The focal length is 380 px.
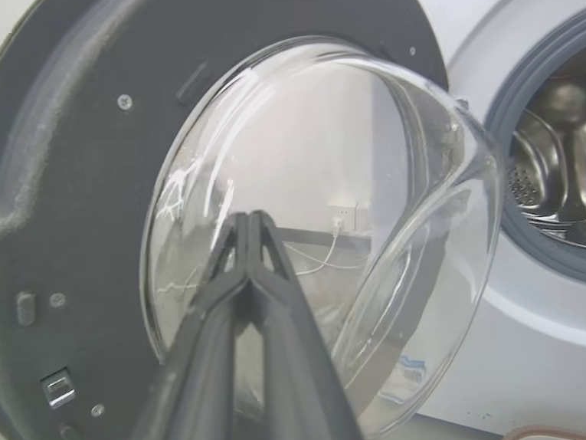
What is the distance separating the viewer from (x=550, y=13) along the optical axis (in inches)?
16.00

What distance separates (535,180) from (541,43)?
0.47 m

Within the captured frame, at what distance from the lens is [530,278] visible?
531 mm

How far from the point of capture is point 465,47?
440mm

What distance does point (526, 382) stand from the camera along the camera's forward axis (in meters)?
0.57

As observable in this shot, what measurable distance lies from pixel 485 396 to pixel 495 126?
41.5cm

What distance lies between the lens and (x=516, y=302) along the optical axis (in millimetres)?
549

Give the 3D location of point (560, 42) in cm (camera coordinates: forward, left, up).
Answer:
(41.4, -28.8, 19.1)

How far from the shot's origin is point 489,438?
65.2 cm

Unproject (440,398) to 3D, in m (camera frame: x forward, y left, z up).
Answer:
(0.645, -0.238, -0.289)

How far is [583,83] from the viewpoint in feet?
2.38

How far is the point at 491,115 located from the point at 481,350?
0.34 meters

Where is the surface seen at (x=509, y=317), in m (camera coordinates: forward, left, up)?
(0.542, -0.292, -0.133)

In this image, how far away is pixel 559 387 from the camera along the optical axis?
1.836ft

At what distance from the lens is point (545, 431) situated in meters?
0.51
